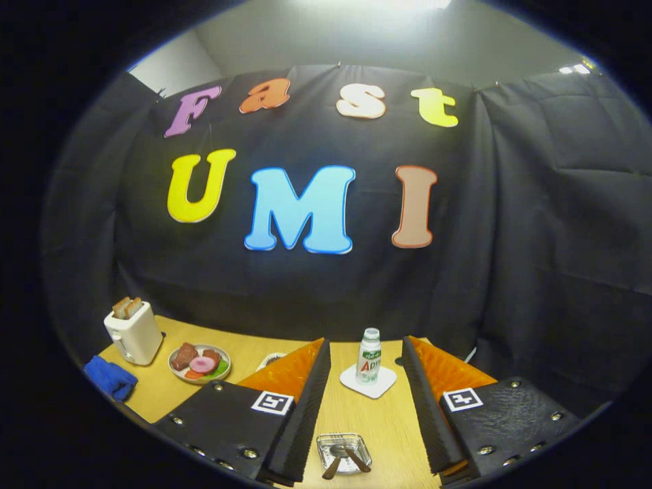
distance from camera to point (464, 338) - 622 mm
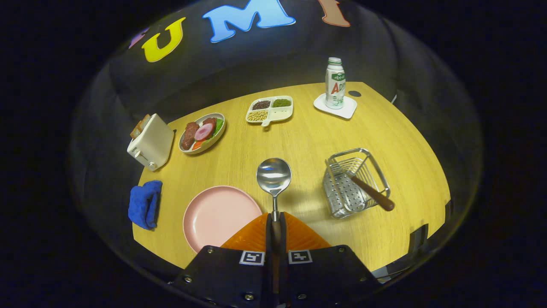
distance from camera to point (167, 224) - 260 mm
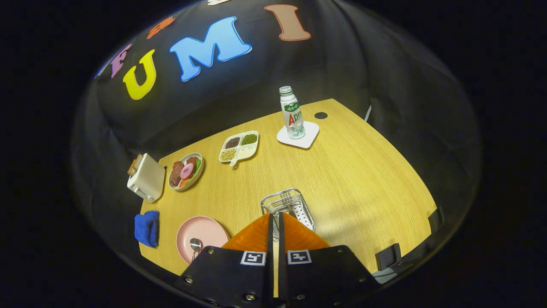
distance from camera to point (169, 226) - 322 mm
